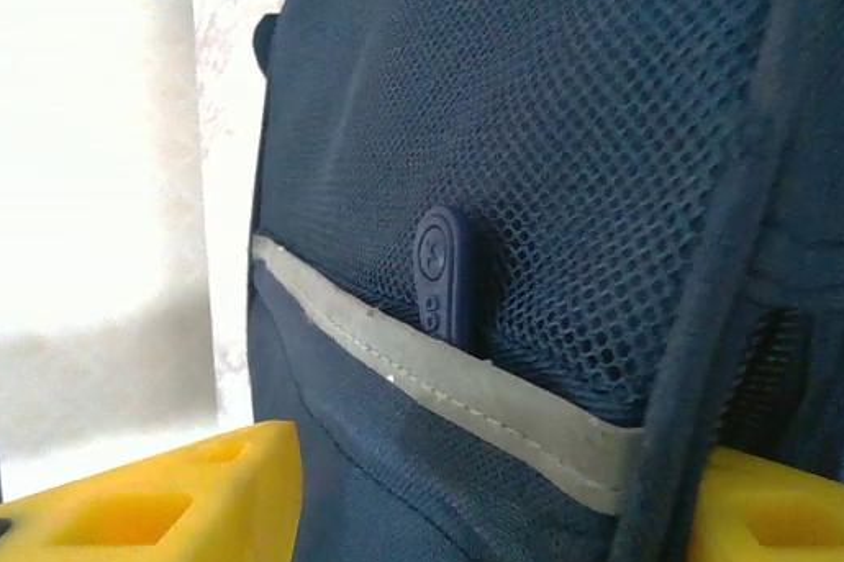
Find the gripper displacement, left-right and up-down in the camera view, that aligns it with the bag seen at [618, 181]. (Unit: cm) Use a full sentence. Before approaching the bag, the arm must first move 1.9 centimeters right and 4.2 centimeters up.
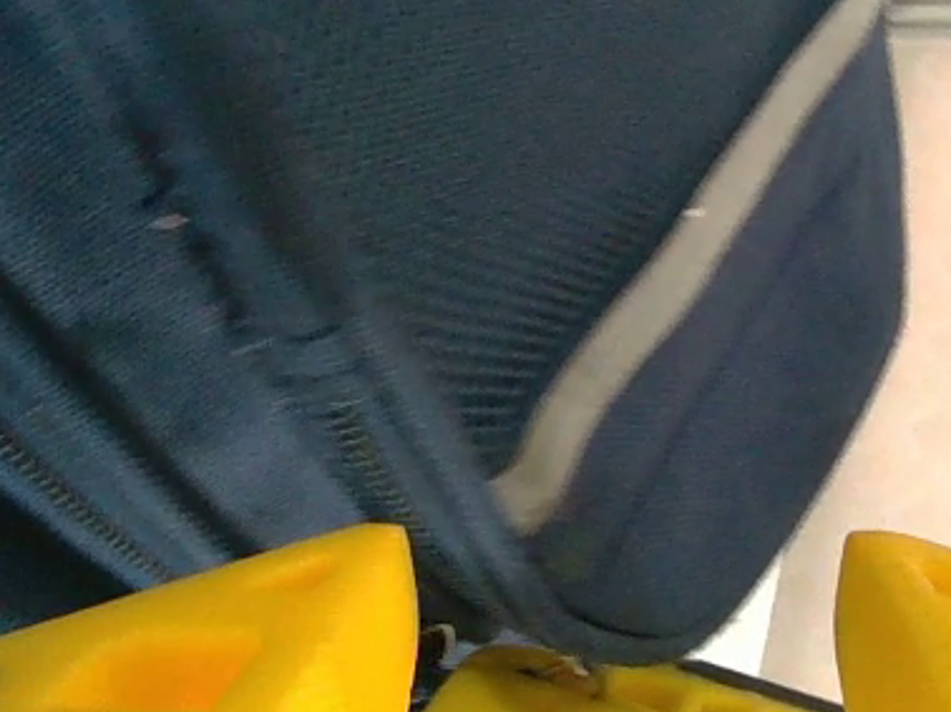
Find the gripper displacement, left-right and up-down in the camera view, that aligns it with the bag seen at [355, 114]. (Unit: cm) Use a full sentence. Before approaching the bag, the arm must first move 2.9 centimeters left and 3.6 centimeters up.
